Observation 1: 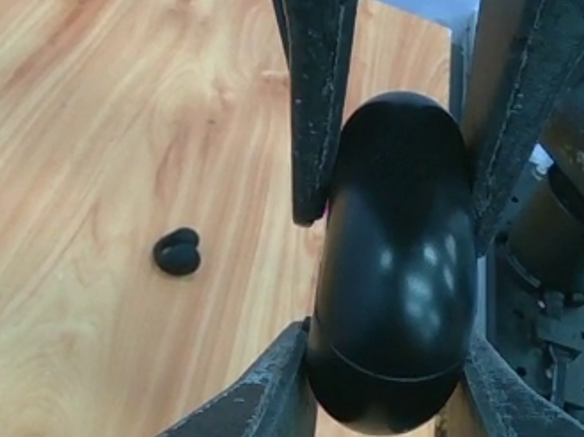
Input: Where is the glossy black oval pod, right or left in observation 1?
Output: right
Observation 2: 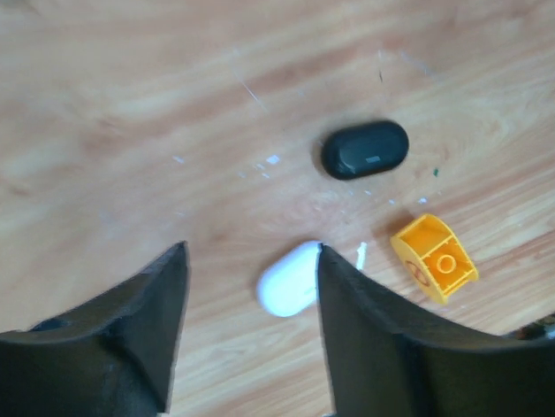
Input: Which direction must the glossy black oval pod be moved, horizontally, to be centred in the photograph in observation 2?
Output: left
